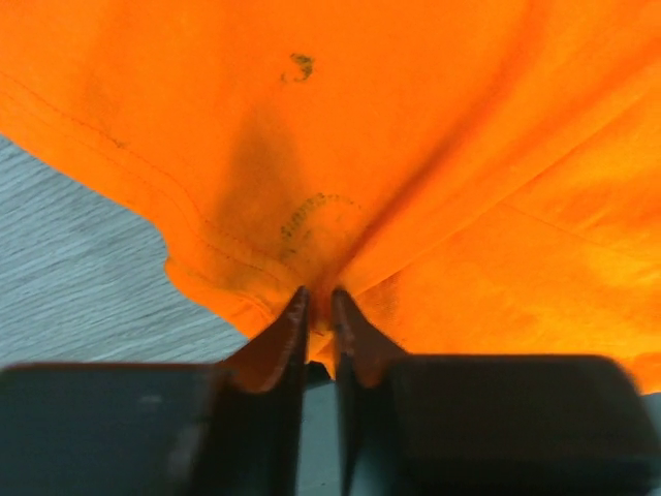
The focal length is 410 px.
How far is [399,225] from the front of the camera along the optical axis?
13.5 cm

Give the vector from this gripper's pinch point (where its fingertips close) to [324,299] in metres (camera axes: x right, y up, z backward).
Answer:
(0.001, 0.000, 0.000)

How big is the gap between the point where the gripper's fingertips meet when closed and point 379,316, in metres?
0.025

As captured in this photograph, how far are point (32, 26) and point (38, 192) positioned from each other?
0.057 m

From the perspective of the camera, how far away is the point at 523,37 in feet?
0.360

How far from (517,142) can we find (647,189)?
0.156 feet

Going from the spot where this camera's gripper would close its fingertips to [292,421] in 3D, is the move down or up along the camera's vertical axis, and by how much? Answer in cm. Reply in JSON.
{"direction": "down", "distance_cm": 1.8}

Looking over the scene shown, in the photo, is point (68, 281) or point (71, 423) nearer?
point (71, 423)

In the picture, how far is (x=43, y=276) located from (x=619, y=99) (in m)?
0.209

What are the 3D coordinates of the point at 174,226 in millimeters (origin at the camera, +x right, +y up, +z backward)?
(-55, 8, -141)

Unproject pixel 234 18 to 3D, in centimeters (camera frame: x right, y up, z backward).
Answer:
(-2.7, 6.5, -11.2)

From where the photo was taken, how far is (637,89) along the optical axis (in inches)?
4.51

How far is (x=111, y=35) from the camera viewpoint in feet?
0.371

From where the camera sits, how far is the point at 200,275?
14.5 centimetres

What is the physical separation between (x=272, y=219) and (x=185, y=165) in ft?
0.110

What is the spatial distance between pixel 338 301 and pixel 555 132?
3.32 inches

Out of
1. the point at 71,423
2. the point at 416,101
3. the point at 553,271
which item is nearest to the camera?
the point at 71,423

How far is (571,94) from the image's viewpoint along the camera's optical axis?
0.117 m

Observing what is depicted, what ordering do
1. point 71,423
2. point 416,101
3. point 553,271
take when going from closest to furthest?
point 71,423
point 416,101
point 553,271

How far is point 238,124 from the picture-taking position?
12.7 centimetres

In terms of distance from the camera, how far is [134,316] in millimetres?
167

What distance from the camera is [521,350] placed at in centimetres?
16.1

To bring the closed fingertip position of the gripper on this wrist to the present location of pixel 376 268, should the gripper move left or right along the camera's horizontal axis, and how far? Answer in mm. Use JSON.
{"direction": "right", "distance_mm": 19}

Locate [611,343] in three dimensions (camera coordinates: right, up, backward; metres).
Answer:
(0.109, -0.036, -0.155)

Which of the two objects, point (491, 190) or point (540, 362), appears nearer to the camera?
point (540, 362)

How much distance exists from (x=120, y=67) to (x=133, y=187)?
3.7 cm

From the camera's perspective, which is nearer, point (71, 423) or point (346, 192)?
point (71, 423)
